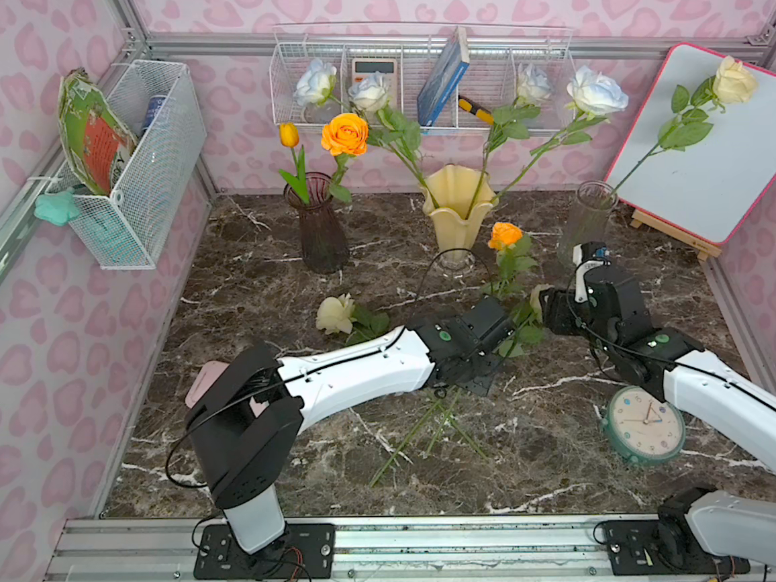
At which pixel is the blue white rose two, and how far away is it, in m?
(532, 85), 0.838 m
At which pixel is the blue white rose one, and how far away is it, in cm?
(315, 86), 80.5 cm
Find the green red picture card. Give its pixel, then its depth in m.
(92, 135), 0.762 m
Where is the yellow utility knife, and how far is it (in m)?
(480, 113), 0.991 m
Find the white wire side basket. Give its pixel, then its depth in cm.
(127, 228), 74.5 cm
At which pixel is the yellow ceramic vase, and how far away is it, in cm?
(456, 197), 99.7 cm
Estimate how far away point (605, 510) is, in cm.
78.9
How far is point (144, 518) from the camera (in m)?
0.785
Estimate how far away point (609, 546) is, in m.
0.746
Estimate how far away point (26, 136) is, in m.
0.708
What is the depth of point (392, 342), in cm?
57.2
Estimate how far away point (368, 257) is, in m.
1.110
